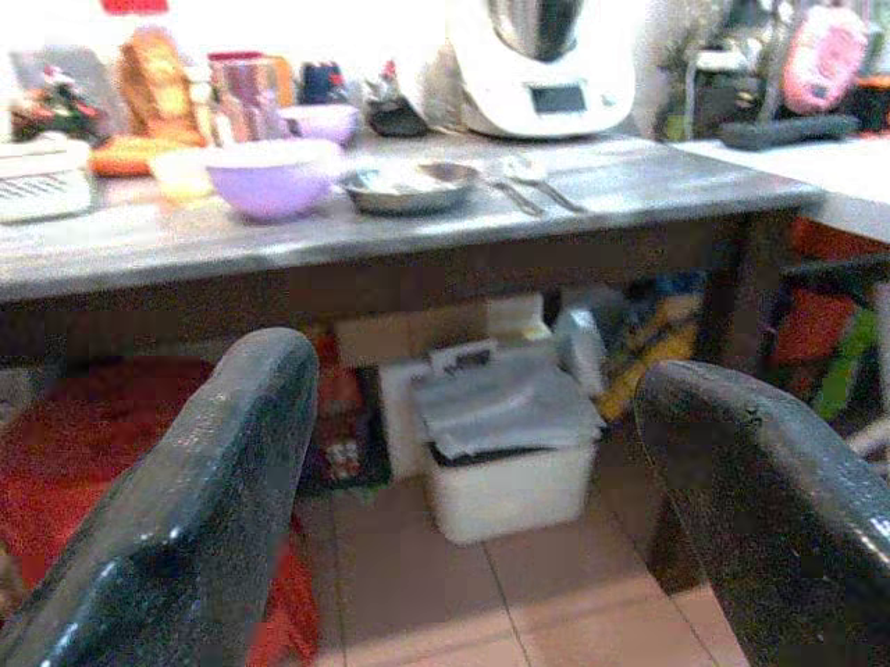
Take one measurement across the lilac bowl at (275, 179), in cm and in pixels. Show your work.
Actual size: about 12.5 cm
Edges: (213, 183), (339, 175)
Apparent size = sqrt((339 - 213)^2 + (183 - 175)^2) = 126 px
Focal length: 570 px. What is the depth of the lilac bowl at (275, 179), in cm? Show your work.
Depth = focal length * actual size / apparent size = 570 * 12.5 / 126 = 56.5 cm
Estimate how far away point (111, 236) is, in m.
0.58
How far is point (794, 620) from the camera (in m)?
0.07
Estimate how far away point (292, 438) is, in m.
0.09
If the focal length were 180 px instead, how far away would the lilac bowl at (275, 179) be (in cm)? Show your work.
Depth = focal length * actual size / apparent size = 180 * 12.5 / 126 = 17.9 cm
